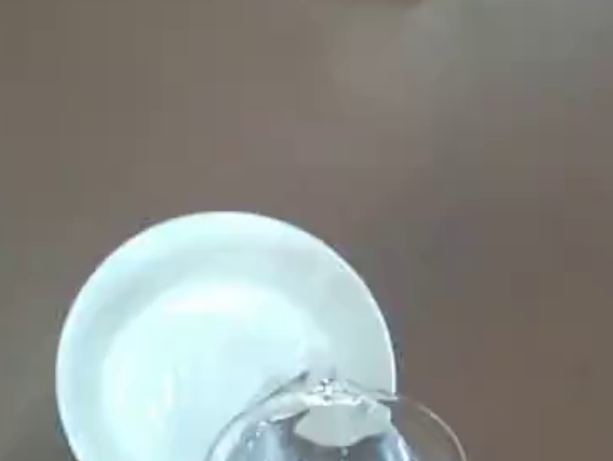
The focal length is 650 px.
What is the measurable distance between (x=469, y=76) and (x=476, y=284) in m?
0.129

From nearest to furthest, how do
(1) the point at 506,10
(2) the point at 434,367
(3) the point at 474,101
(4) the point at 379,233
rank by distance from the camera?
(2) the point at 434,367
(4) the point at 379,233
(3) the point at 474,101
(1) the point at 506,10

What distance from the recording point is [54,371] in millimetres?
256

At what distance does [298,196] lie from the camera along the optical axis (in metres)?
0.316

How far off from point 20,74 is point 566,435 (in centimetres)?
30.3

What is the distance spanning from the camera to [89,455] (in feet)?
0.684

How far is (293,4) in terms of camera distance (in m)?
0.361

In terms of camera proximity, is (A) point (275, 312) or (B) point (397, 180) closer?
(A) point (275, 312)

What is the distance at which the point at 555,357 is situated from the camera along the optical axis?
1.055ft

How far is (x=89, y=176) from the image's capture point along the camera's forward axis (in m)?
0.291

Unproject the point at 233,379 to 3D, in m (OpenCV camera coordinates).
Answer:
(-0.027, 0.056, 0.242)

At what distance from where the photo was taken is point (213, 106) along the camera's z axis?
0.322 metres

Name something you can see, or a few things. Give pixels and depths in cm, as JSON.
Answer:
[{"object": "bowl", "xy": [211, 364], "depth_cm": 24.3}]

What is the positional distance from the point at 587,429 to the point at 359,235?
0.505ft

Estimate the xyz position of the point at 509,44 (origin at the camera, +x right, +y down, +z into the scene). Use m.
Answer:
(0.125, -0.114, 0.399)

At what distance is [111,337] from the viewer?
23.1cm

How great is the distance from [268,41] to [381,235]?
0.116 m

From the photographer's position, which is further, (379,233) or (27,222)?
(379,233)
